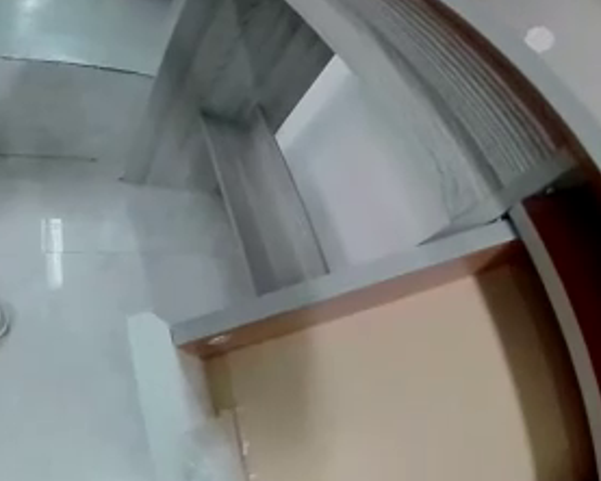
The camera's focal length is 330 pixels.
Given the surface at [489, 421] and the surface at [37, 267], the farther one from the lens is the surface at [37, 267].
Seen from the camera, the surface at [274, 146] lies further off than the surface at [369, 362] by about 557mm.
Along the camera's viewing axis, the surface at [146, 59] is 736mm out.
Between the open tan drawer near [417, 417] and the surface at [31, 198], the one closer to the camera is the open tan drawer near [417, 417].
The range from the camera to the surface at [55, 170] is 713mm.
